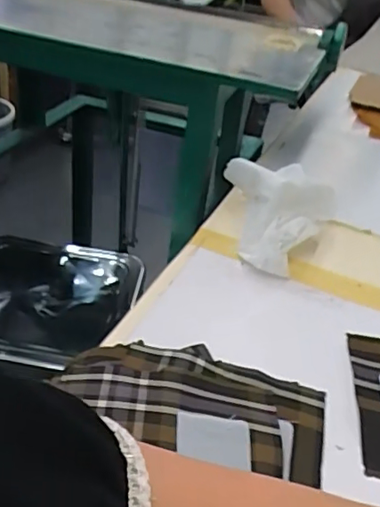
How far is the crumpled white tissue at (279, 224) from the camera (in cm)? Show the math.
Edge pixels: (283, 166), (283, 278)
Actual size ≈ 12.3 cm
Apparent size = 278 - 166 = 112 px
Focal length ≈ 570 px
Distance from the camera = focal length · actual size / apparent size = 570 · 12.3 / 112 = 62.6 cm
